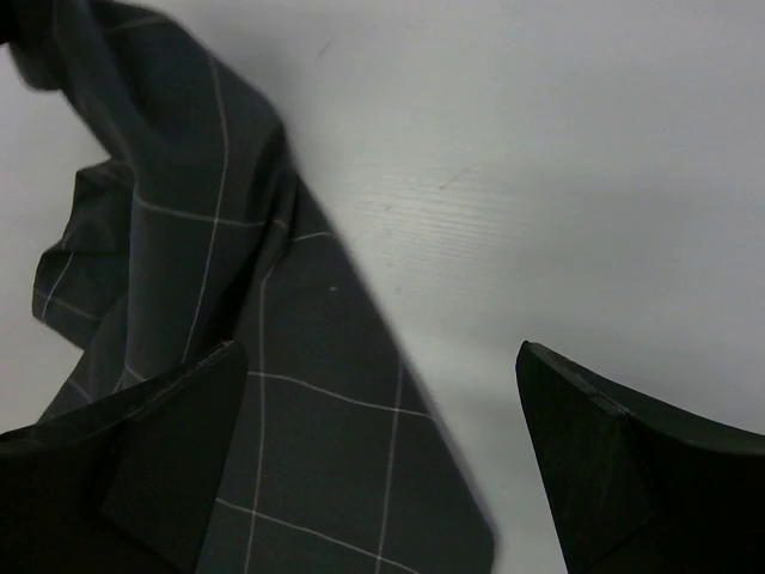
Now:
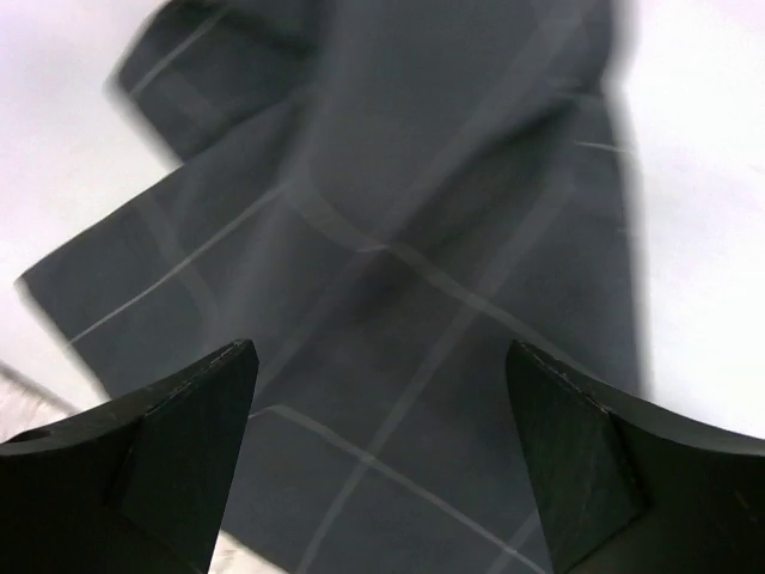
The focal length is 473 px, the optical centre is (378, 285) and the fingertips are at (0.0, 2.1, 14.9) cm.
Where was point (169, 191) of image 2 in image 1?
[81, 372]
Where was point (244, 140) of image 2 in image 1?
[110, 323]
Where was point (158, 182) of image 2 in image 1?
[74, 369]
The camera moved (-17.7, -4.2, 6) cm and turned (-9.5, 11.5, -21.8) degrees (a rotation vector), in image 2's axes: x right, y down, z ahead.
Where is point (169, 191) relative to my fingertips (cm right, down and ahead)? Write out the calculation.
Match in image 1: (81, 372)
Lens distortion: small
With the camera's turn undone = (81, 372) rotated by (9.5, -11.5, 21.8) degrees = (-70, 146)
Parallax in x = -70 − 169 = -239 px
Pixels from centre = -70 − 378 = -448 px
Depth = (focal length × move right − pixels from centre × move ahead) ÷ parallax = (473 × (-17.7) − (-448) × 6) ÷ (-239) = (-8372.1 − (-2688)) ÷ (-239) = -5684.1 ÷ (-239) = 23.8 cm
Right of the camera = (x − centre x) × depth ÷ focal length = (169 − 378) × 23.8 ÷ 473 = -10.5 cm
Down from the camera = (y − centre y) × depth ÷ focal length = (191 − 285) × 23.8 ÷ 473 = -4.7 cm
From the fingertips = (right, down, depth) − fingertips = (-10.5, -4.7, 23.8) − (0.0, 2.1, 14.9) = (-10.5, -6.8, 8.9) cm
Between the fingers? no
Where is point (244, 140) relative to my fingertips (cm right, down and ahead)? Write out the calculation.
Match in image 1: (110, 323)
Lens distortion: small
With the camera's turn undone = (110, 323) rotated by (9.5, -11.5, 21.8) degrees = (-17, 105)
Parallax in x = -17 − 244 = -261 px
Pixels from centre = -17 − 378 = -395 px
Depth = (focal length × move right − pixels from centre × move ahead) ÷ parallax = (473 × (-17.7) − (-395) × 6) ÷ (-261) = (-8372.1 − (-2370)) ÷ (-261) = -6002.1 ÷ (-261) = 23.0 cm
Right of the camera = (x − centre x) × depth ÷ focal length = (244 − 378) × 23.0 ÷ 473 = -6.5 cm
Down from the camera = (y − centre y) × depth ÷ focal length = (140 − 285) × 23.0 ÷ 473 = -7.1 cm
From the fingertips = (right, down, depth) − fingertips = (-6.5, -7.1, 23.0) − (0.0, 2.1, 14.9) = (-6.5, -9.2, 8.1) cm
Between the fingers? no
